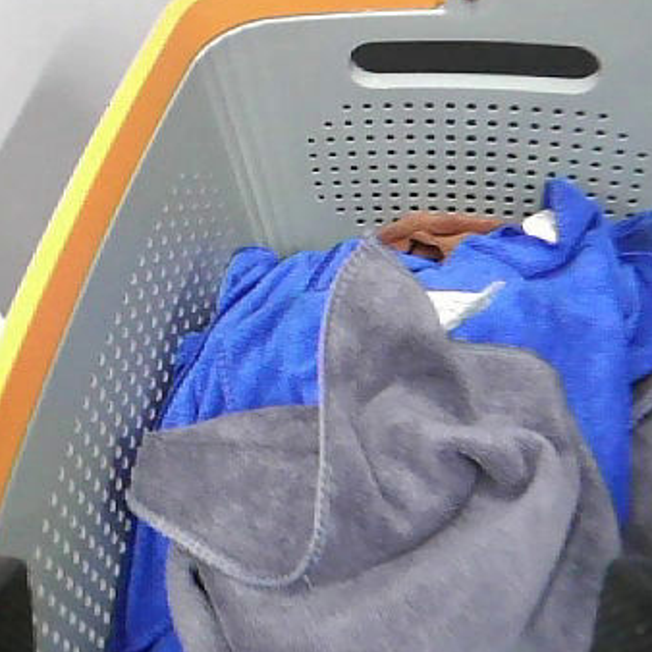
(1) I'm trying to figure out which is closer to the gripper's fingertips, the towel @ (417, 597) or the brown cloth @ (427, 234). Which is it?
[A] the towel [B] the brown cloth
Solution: [A]
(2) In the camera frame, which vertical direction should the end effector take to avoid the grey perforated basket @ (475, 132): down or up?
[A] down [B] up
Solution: [A]
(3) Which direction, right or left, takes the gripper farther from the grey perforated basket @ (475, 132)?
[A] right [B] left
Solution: [B]
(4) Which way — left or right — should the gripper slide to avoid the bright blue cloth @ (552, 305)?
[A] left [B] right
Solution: [A]
